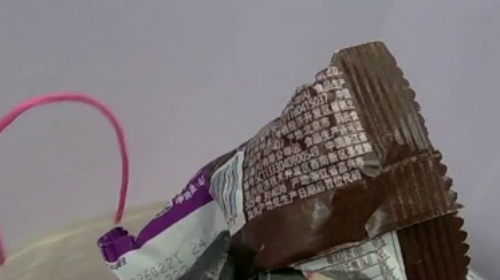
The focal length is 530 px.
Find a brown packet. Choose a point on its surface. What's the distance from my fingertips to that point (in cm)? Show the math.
Where the fingertips would meet: pixel (251, 245), depth ≈ 14.9 cm
Brown packet: pixel (343, 173), depth ≈ 11.3 cm
Forward = object depth − fingertip depth = 11.3 − 14.9 = -3.6 cm
Right of the fingertips ≈ 2.1 cm
Down from the fingertips ≈ -1.9 cm
Total distance = √(forward² + right² + down²) = √((-3.6)² + 2.1² + (-1.9)²) = 4.6 cm
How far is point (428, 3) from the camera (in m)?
0.71
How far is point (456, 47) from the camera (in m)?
0.71
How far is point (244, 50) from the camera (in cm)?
54.5
